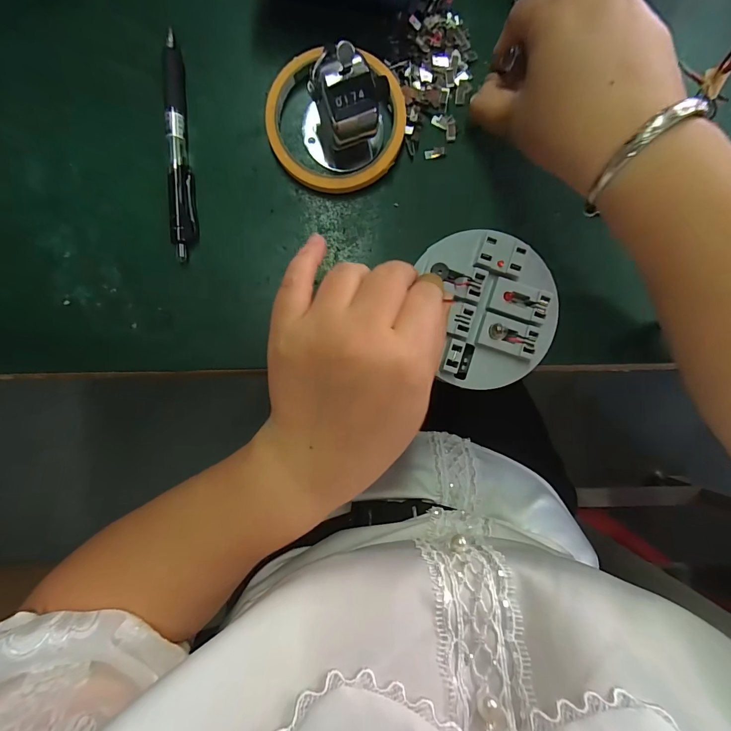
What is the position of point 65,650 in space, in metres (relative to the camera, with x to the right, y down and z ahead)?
(-0.141, 0.134, 0.178)

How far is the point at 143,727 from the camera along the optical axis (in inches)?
5.27

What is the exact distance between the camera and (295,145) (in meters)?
0.258

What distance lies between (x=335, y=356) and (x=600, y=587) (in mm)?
180

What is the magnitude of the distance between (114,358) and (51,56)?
20.5 centimetres

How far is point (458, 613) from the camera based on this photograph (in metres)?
0.178

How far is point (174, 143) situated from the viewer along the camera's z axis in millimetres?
242

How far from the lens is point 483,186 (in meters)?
0.259

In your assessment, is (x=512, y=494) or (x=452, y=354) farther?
(x=512, y=494)

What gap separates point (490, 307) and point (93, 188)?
10.74 inches

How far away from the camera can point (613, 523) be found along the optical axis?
849mm

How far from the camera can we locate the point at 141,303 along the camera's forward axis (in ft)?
0.813

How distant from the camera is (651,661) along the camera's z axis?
0.530 ft

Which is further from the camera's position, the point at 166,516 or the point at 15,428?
the point at 15,428

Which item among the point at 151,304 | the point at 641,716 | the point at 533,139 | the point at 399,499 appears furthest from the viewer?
the point at 399,499

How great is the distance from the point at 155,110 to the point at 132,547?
274 millimetres

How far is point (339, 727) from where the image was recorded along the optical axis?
136 mm

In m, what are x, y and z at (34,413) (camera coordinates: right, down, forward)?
(-1.022, 0.149, 1.166)

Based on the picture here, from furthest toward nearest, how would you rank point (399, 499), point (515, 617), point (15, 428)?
point (15, 428) > point (399, 499) > point (515, 617)

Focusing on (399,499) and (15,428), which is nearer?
(399,499)

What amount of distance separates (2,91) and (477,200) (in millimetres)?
325

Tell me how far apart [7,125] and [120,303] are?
0.457 feet

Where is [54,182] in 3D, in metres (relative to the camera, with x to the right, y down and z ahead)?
(-0.202, -0.119, 0.245)
